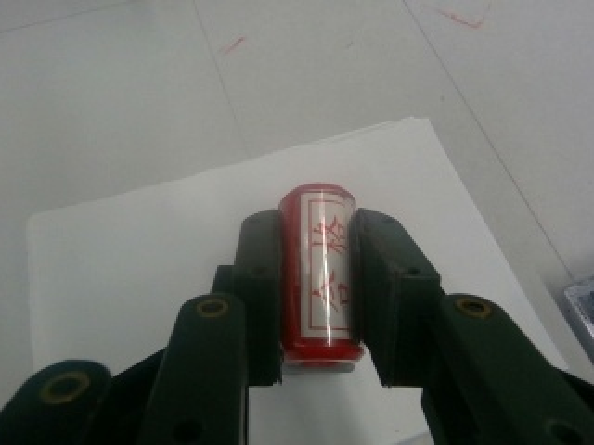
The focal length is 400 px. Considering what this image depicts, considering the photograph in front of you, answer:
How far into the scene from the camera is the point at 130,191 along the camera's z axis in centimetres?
14.5

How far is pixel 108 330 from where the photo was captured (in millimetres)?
128

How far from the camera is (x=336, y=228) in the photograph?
0.315ft

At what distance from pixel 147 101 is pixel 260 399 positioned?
121 millimetres

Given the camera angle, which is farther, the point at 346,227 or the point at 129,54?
the point at 129,54

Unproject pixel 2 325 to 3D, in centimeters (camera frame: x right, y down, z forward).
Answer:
(-9.7, 3.4, 12.8)

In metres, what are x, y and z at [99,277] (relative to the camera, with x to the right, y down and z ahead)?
(-0.067, 0.018, 0.133)

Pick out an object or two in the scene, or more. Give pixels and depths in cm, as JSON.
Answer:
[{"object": "red cylindrical stamp", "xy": [316, 273], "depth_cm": 9.1}, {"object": "white paper sheet", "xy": [130, 251], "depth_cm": 13.7}]

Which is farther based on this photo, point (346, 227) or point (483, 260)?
point (483, 260)

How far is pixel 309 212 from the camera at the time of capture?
0.319ft

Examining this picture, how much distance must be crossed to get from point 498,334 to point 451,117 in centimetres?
12.1

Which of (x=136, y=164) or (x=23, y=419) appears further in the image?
(x=136, y=164)

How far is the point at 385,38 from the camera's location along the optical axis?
17.8 centimetres

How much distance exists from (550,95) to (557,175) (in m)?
0.038

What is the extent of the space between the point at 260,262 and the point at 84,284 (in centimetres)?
8.3

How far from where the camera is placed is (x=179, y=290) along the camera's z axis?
133 mm

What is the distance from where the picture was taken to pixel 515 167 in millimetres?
157

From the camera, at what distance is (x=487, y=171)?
156mm
